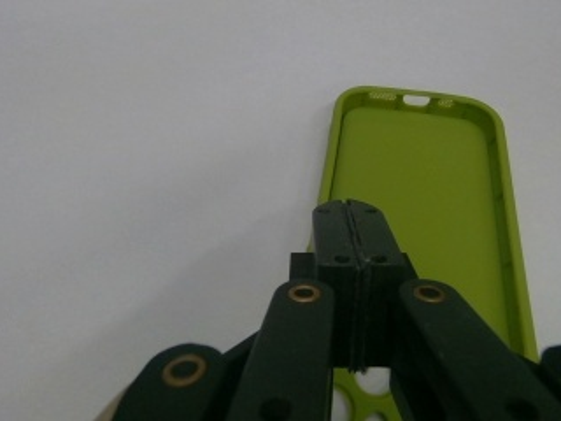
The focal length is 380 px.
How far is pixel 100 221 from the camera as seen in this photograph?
160 millimetres

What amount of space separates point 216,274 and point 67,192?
0.078 metres

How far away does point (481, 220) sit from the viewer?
15.0 centimetres

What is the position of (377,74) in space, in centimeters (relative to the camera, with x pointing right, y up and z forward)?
(5.3, 7.3, 20.1)

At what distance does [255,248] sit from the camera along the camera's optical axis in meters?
0.150

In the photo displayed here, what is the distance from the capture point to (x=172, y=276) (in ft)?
0.477

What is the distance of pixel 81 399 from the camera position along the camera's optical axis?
125 mm

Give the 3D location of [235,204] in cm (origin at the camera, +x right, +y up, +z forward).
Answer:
(-1.8, 0.3, 16.1)

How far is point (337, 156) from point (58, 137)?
0.434 feet

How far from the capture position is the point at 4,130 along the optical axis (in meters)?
0.191

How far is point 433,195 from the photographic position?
15.8 centimetres

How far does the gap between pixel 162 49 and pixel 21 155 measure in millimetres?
92

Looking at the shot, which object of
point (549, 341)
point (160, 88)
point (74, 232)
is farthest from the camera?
point (160, 88)

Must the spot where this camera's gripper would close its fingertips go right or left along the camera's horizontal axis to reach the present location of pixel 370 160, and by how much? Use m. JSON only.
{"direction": "right", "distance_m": 0.024}

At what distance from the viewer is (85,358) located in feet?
0.432

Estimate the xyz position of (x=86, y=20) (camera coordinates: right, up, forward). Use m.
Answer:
(-0.118, 0.117, 0.240)

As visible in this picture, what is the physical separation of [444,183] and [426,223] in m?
0.023

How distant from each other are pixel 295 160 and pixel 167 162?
0.190 ft

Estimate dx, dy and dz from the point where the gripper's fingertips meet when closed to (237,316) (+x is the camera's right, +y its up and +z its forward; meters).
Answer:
(-0.032, -0.030, 0.023)

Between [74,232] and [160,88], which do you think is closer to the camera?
[74,232]

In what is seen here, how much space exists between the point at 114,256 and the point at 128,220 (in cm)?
1.7

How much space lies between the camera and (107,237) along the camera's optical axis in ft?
0.512

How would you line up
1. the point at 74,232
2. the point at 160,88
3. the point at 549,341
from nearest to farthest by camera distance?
the point at 549,341 < the point at 74,232 < the point at 160,88

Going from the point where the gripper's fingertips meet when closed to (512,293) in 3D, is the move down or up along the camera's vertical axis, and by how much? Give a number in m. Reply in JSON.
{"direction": "down", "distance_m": 0.022}

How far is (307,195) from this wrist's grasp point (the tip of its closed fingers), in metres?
0.051

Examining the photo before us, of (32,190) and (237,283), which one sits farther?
(32,190)

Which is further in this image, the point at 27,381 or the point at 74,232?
the point at 74,232
